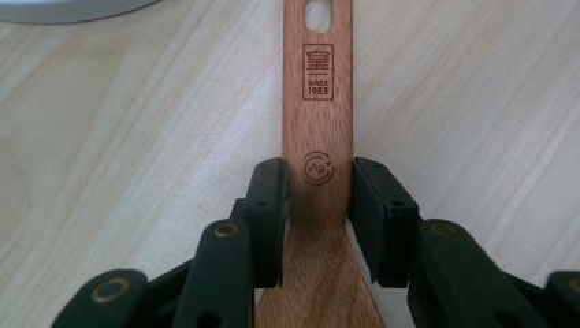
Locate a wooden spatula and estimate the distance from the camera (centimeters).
column 318, row 103, 9 cm

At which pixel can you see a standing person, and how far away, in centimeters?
not found

